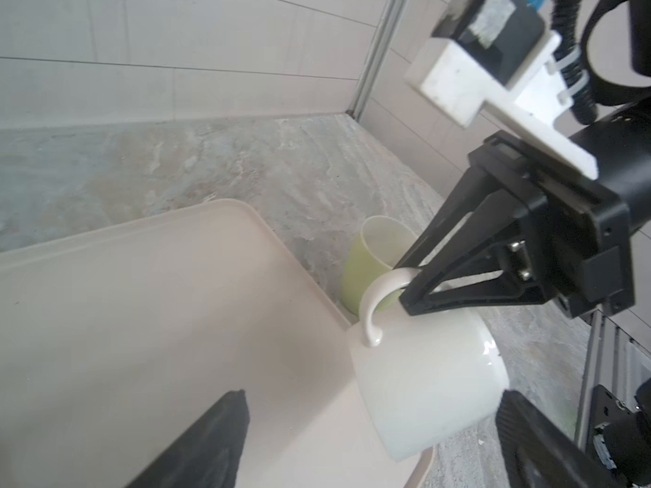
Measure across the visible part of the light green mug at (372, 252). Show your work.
Actual size ≈ 11.0 cm
Edge pixels: (341, 293), (397, 221)
Size in pixels = √((397 − 341)² + (293 − 221)²) = 91 px
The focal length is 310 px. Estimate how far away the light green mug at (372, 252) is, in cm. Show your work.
Depth = focal length × actual size ÷ size in pixels = 310 × 11.0 ÷ 91 = 37.5 cm
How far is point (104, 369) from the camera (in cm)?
26.0
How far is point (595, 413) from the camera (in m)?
0.436
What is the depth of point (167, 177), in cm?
43.2
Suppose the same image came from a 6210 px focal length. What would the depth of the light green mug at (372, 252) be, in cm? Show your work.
Depth = focal length × actual size ÷ size in pixels = 6210 × 11.0 ÷ 91 = 750.7 cm
